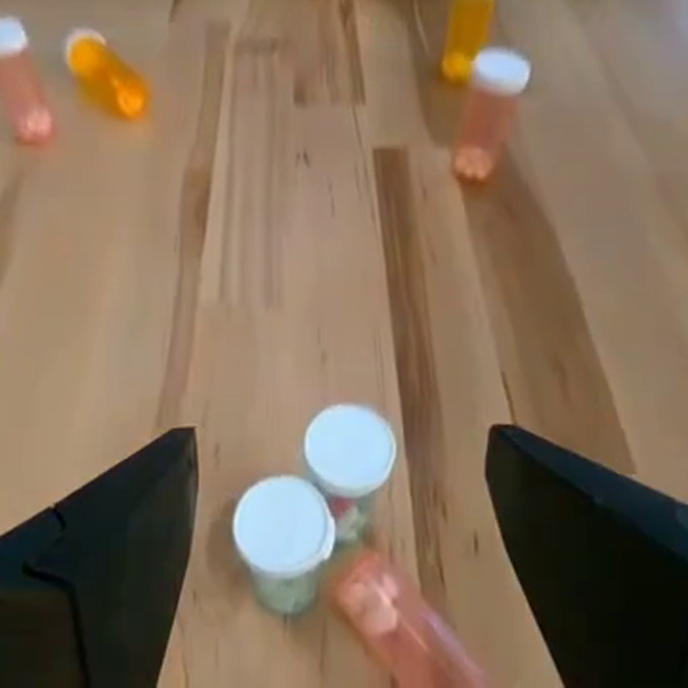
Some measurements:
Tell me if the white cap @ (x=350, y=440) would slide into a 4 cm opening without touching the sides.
yep
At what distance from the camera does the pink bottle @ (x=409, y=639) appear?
20.1 cm
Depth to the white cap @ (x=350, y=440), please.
17.7 cm
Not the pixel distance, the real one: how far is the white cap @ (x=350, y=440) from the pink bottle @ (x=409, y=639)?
7.6 cm
